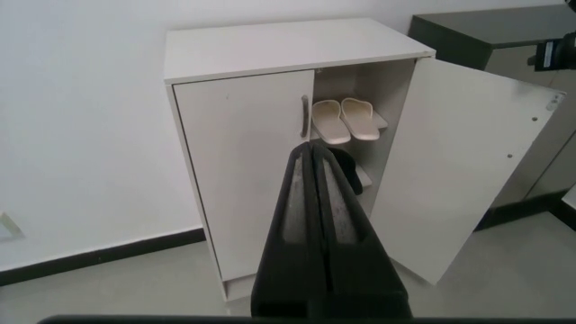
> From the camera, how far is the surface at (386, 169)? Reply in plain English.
76.0 cm, roughly.
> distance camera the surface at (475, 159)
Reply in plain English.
I'd say 59.8 cm.
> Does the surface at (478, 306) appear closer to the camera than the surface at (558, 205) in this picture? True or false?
true
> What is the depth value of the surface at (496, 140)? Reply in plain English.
55.6 cm or so.
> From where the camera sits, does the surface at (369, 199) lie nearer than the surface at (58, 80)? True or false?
false
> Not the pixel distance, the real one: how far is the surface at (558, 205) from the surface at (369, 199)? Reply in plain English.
About 121.5 cm apart.
